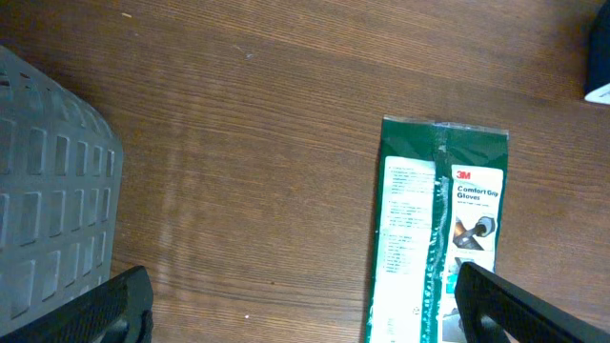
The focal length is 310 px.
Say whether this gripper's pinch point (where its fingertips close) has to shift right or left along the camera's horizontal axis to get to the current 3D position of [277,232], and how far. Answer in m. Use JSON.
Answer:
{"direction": "left", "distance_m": 0.028}

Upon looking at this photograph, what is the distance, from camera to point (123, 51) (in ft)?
1.021

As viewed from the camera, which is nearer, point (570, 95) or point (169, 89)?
point (169, 89)

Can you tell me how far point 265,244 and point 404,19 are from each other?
0.938 ft

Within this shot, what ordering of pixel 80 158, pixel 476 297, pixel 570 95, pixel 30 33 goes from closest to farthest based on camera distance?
pixel 476 297 → pixel 80 158 → pixel 30 33 → pixel 570 95

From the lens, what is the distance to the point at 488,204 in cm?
32.3

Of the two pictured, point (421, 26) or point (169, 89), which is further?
point (421, 26)

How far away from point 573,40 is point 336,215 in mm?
344

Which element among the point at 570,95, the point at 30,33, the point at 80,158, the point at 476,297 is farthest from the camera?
the point at 570,95

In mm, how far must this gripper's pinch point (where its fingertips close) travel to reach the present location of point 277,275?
233

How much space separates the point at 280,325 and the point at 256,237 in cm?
9.2

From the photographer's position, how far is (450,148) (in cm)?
33.1

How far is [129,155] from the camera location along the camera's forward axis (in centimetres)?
30.7

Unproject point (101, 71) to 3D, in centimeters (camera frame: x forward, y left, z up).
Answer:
(30.8, 20.6, 10.1)

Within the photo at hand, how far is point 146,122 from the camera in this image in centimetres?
31.0

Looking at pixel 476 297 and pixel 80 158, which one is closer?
pixel 476 297

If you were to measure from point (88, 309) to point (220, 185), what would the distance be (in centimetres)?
24.9

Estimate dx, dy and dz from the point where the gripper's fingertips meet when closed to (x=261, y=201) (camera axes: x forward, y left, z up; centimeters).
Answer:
(22.2, 4.4, 0.4)

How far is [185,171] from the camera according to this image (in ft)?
1.022

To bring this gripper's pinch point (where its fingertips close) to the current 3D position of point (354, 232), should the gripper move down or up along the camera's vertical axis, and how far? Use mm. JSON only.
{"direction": "down", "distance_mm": 29}

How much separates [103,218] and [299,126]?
20.2 cm

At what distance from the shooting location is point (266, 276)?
31.4 cm

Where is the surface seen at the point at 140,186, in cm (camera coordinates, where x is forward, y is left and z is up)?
(30.7, 16.5, -1.4)

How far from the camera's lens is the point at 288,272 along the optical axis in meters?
0.316

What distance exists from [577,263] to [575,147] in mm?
132

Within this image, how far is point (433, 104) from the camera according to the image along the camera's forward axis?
338 millimetres

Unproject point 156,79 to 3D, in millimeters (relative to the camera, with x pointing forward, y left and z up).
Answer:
(313, 152, 94)
